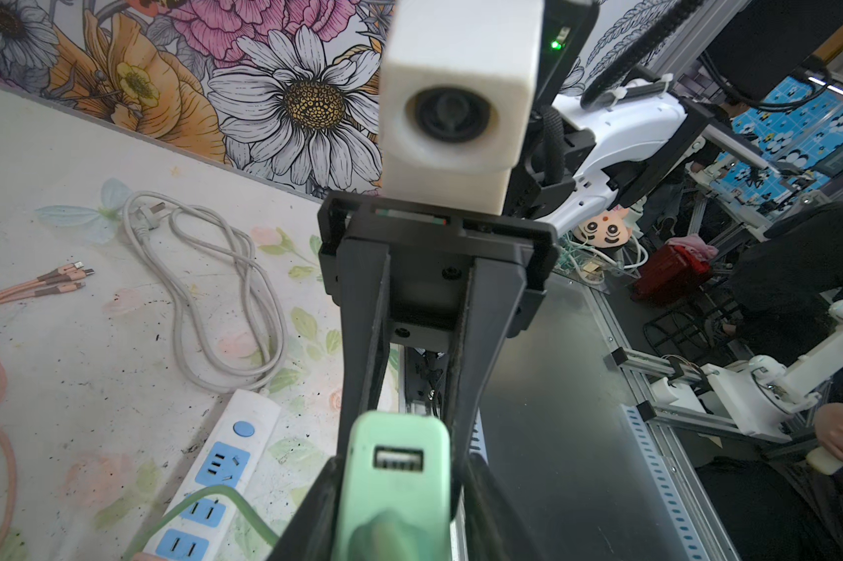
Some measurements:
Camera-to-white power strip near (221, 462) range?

30.6 cm

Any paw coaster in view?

no

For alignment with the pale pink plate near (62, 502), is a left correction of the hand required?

This image doesn't seem to have a pale pink plate in it.

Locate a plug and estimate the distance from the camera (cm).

(395, 493), 7.6 cm

